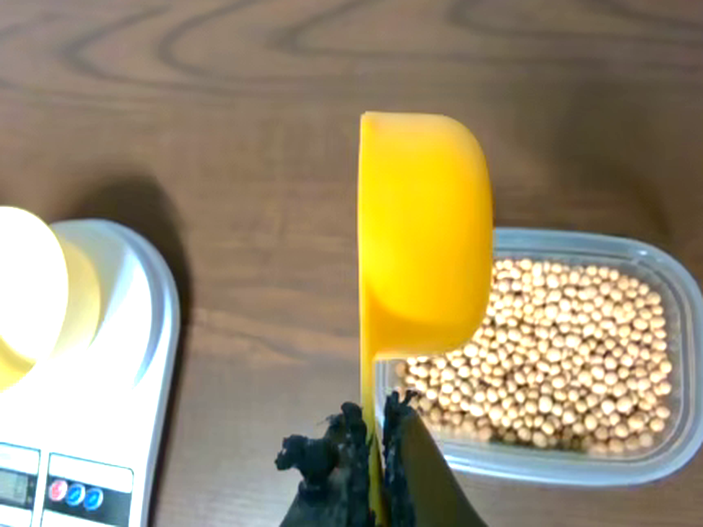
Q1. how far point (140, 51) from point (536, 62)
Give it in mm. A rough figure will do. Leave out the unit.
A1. 315

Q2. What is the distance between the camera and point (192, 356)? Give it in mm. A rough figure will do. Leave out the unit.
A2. 373

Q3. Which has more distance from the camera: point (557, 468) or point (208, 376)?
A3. point (208, 376)

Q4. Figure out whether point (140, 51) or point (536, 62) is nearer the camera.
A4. point (536, 62)

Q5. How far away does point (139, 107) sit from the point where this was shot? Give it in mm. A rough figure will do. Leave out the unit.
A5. 429

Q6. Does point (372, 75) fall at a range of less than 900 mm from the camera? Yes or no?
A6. yes

